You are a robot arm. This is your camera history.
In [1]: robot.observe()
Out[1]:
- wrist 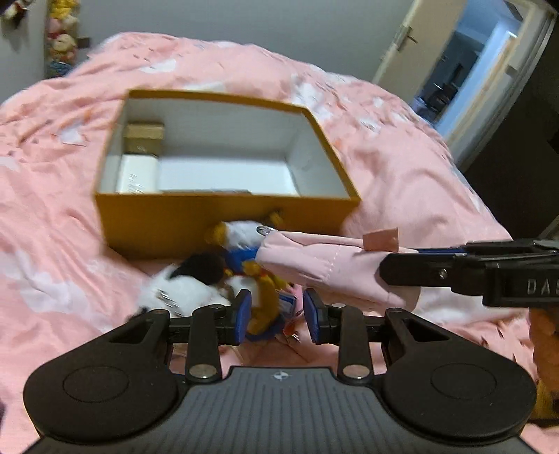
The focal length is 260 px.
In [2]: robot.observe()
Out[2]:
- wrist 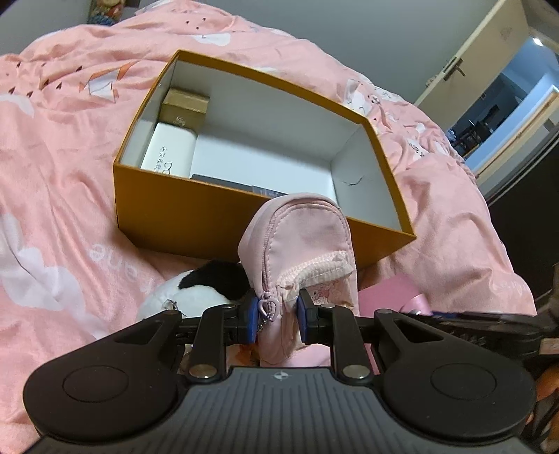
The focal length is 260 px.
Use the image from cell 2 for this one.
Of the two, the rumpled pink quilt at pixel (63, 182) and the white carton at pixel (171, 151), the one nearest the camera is the rumpled pink quilt.
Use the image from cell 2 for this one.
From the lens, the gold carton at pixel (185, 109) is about 28.1 centimeters away.
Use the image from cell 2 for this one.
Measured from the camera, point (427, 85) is 164.0 centimeters away.
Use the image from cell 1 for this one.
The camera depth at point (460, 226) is 27.9 centimeters.
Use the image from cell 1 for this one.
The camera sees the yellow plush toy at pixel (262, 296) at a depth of 21.7 centimeters.
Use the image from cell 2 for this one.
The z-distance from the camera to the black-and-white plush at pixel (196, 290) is 17.3 centimeters.
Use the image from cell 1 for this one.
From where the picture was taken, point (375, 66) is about 178.7 centimeters away.
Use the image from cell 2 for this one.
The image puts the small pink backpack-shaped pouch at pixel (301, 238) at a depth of 15.1 centimeters.
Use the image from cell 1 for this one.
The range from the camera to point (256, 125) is 41.1 centimeters.
